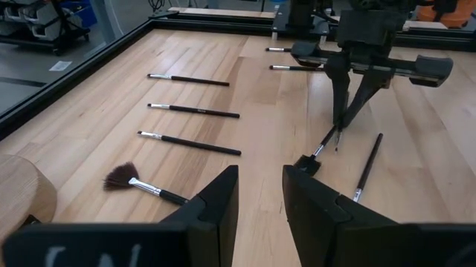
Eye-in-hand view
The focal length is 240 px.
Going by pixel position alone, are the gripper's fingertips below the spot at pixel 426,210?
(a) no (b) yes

a

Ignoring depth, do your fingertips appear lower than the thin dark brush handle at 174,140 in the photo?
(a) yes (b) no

a

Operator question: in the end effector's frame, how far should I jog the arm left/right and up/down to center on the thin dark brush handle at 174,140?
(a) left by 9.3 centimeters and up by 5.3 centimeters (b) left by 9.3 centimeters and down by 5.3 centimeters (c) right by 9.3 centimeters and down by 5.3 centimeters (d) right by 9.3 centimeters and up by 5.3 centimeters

b

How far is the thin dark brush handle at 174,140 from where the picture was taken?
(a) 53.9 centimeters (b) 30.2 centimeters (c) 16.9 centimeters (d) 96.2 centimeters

b

